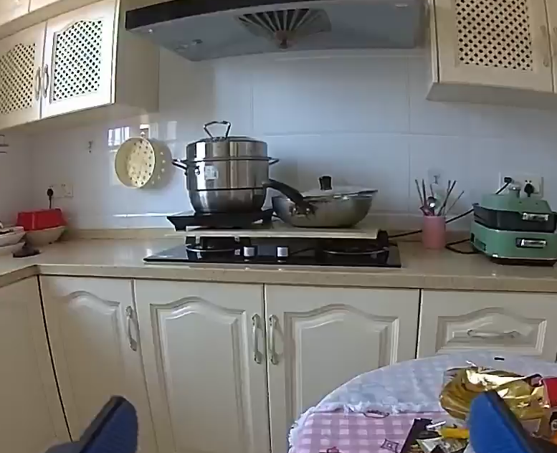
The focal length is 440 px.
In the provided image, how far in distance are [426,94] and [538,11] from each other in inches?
20.15

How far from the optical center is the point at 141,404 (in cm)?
130.8

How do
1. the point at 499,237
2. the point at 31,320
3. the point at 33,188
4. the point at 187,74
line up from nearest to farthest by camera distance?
the point at 499,237 → the point at 31,320 → the point at 187,74 → the point at 33,188

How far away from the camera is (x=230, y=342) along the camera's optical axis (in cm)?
119.6

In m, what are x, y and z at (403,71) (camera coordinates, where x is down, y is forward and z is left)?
(-0.593, 1.543, -0.460)

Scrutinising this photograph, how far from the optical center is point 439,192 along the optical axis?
1.539 m

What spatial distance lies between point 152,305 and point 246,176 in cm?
50.2

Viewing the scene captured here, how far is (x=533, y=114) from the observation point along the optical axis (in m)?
1.431

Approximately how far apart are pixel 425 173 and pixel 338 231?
535 millimetres

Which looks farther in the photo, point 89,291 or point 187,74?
point 187,74

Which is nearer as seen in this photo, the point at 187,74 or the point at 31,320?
the point at 31,320

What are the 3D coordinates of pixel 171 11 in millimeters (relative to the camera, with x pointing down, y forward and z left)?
(-662, 1210, 328)

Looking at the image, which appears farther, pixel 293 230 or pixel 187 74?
pixel 187 74

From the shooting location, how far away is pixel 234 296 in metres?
1.175

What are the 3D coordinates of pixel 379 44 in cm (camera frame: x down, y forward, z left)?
(-67.7, 149.3, -35.8)

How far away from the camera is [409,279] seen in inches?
41.56

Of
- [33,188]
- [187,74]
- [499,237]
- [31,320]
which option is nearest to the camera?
[499,237]

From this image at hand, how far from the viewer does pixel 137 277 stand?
1244 mm

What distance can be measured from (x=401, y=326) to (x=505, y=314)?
27.7 centimetres

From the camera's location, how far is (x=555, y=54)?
3.665ft

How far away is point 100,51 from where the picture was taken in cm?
149.5

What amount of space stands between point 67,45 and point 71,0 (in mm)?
192

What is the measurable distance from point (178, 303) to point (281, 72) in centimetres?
97.4
